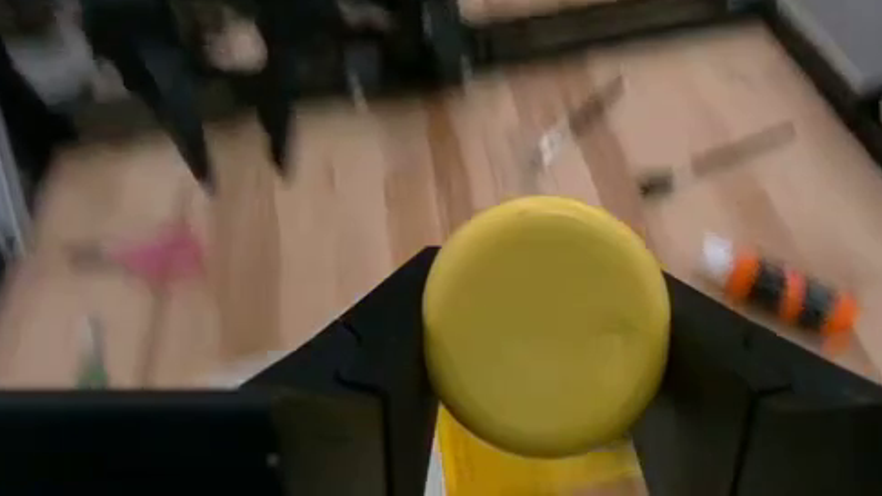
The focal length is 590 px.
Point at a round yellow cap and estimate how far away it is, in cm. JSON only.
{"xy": [546, 297], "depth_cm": 7.6}
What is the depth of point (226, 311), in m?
0.455
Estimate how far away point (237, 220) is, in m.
0.512
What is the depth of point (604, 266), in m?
0.076
